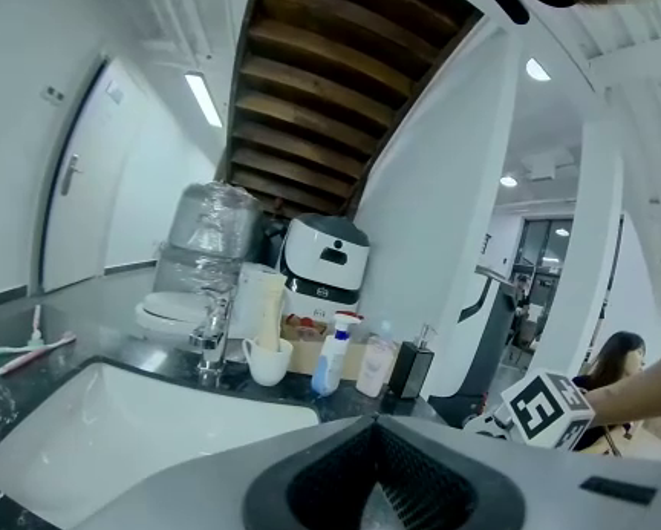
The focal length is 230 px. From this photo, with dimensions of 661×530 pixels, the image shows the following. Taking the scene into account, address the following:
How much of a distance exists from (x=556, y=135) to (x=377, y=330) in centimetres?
546.4

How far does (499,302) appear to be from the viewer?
1.16m

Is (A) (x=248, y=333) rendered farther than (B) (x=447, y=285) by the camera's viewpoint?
Yes

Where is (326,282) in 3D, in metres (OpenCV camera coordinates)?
(-0.024, 0.105, 1.409)

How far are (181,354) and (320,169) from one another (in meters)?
2.11

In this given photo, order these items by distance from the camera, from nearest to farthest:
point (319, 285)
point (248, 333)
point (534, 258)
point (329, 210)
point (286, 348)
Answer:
1. point (286, 348)
2. point (248, 333)
3. point (319, 285)
4. point (329, 210)
5. point (534, 258)

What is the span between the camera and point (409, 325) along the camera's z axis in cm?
100.5

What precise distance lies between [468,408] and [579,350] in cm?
77.1

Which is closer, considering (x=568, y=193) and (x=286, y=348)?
(x=286, y=348)

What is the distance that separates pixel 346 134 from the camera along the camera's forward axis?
5.991 ft

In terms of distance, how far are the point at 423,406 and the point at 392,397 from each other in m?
0.08

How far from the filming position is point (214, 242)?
134.6 centimetres

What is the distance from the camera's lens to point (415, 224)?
123.6 centimetres

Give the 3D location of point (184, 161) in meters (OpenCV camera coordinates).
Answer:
(-2.383, -1.718, 3.505)

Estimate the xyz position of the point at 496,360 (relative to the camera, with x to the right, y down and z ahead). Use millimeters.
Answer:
(1062, 594, 1163)

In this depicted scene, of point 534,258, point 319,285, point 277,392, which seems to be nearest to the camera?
point 277,392

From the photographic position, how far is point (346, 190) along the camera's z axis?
2320mm

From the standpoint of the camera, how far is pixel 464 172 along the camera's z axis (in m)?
0.94

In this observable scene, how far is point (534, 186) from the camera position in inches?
197.82

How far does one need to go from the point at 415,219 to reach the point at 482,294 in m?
0.59

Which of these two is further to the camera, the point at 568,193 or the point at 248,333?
the point at 568,193

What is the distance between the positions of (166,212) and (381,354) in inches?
165.71

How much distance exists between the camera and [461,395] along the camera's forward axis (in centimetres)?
112.3
